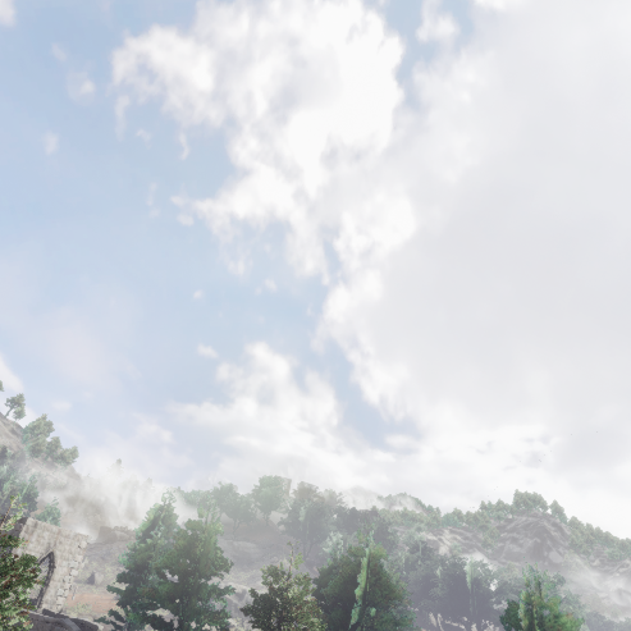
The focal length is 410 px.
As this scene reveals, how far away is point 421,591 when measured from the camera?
2833 inches

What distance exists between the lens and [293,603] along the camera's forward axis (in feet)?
62.2

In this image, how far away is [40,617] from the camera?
73.4 ft

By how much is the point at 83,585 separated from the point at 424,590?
53.9 meters

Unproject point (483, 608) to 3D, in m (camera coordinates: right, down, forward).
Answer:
(23.60, 42.18, 61.60)

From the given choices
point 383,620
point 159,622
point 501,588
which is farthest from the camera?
point 501,588

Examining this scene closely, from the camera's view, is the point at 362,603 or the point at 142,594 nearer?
the point at 142,594

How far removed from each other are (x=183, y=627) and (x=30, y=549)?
11.5 meters

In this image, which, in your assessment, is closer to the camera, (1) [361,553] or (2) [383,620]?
(2) [383,620]

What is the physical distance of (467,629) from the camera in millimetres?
61007

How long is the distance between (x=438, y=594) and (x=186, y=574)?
55.2 m

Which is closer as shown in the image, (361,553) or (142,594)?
(142,594)

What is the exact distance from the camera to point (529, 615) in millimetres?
21923

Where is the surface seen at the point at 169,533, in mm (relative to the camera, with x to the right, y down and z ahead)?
(-15366, 22569, 41791)

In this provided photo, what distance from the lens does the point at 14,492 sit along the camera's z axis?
58277 millimetres

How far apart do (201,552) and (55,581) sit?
440 inches

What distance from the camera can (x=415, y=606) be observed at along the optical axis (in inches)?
2944

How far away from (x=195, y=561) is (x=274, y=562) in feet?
205

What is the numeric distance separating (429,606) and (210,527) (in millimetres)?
54672

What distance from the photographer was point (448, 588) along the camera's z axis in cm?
6462

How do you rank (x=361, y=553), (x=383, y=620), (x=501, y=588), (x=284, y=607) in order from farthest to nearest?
1. (x=501, y=588)
2. (x=361, y=553)
3. (x=383, y=620)
4. (x=284, y=607)

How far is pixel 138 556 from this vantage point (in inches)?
1208

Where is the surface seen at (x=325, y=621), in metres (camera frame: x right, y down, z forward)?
(0.46, 19.56, 26.64)
